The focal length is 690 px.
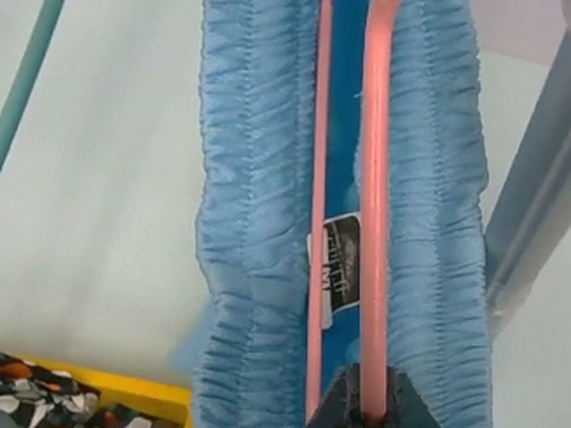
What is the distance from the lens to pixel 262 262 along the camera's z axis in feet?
0.57

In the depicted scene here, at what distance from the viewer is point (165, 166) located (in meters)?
0.69

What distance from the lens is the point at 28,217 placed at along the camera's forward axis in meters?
0.68

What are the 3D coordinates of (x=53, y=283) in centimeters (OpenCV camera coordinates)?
(-21.0, 6.6, 65.2)

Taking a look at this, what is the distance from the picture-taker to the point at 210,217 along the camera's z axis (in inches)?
6.94

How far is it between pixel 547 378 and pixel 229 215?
48.6cm

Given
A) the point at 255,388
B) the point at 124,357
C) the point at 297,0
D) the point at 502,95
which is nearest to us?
the point at 255,388

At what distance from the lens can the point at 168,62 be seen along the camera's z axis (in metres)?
0.75

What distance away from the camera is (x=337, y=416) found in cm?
10.6

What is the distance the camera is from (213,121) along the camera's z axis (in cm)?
18.2

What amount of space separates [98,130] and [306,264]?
0.58m

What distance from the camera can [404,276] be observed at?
173 millimetres

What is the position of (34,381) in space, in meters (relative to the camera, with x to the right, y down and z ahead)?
(-0.188, 0.127, 0.532)

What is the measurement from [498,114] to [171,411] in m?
0.43

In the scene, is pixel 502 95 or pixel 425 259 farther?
pixel 502 95

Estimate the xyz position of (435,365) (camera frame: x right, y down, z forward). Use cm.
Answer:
(3.7, 3.8, 16.4)

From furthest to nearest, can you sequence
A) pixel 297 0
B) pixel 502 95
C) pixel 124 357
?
pixel 502 95 → pixel 124 357 → pixel 297 0

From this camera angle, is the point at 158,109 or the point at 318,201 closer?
the point at 318,201

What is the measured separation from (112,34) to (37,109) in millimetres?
111

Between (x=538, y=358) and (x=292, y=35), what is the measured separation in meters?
0.48

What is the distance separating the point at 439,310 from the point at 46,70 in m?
0.67

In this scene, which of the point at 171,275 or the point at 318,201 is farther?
the point at 171,275

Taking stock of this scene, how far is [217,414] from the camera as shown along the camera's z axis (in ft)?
0.54
